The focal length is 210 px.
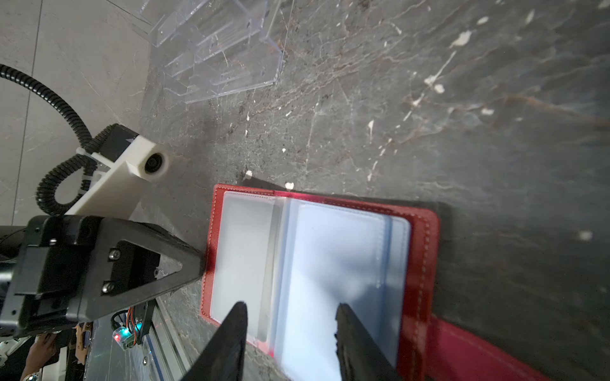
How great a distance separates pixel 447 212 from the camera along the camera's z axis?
0.294 ft

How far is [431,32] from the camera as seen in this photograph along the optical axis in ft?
0.33

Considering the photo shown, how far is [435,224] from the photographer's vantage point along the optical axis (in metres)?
0.09

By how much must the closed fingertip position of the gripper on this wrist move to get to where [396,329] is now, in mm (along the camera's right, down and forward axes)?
(46, 5, -3)

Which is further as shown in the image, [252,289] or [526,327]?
[252,289]

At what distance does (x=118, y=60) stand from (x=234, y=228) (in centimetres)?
61.8

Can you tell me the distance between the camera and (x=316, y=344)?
4.41 inches

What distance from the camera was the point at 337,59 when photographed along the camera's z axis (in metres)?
0.14

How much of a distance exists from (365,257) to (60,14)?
2.383ft

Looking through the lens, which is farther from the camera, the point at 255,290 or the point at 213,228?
the point at 213,228

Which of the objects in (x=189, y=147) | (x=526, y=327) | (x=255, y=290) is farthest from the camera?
(x=189, y=147)

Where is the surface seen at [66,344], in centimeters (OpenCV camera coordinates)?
(-98.4, 62.8, 93.0)

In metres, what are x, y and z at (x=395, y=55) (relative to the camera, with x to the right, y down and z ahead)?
(0.054, -0.066, 0.111)

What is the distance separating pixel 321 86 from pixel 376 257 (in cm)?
10.6

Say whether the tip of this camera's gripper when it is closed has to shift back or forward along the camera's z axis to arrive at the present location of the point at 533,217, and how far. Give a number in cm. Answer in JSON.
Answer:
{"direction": "back", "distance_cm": 2.1}

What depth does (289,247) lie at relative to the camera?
5.16 inches

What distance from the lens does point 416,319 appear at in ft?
0.29

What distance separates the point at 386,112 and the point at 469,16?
4.6 cm

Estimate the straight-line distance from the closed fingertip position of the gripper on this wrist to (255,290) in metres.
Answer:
0.06

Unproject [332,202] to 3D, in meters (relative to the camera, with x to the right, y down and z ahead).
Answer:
(0.024, 0.006, 0.126)

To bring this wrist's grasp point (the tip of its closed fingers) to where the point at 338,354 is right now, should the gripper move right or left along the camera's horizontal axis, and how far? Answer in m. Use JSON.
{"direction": "right", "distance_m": 0.022}

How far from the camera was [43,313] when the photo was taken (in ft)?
0.45

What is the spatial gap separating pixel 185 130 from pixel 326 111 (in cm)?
23.7

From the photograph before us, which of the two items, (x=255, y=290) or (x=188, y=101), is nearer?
(x=255, y=290)

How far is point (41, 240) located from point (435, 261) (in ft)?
0.74

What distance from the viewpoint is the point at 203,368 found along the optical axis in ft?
0.20

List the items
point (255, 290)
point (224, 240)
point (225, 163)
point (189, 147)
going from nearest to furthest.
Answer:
point (255, 290) → point (224, 240) → point (225, 163) → point (189, 147)
